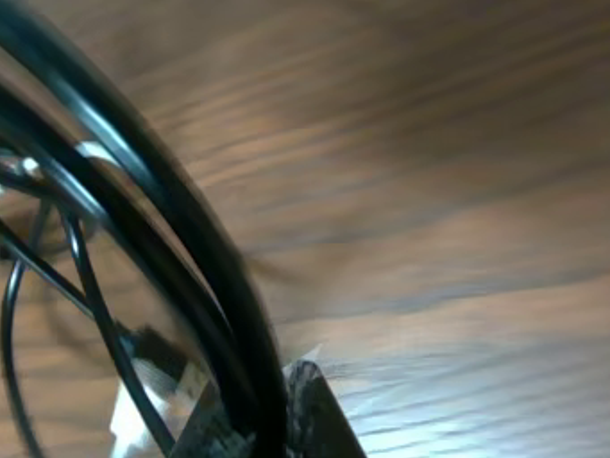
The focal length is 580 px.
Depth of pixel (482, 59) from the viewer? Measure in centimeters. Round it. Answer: Approximately 19 centimeters.
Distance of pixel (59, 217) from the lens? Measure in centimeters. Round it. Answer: Approximately 22 centimeters.
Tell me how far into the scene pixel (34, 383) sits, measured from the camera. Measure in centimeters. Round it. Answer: Approximately 23 centimeters.
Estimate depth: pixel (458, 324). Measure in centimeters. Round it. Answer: Approximately 19 centimeters.
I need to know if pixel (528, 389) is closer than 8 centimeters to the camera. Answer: No.
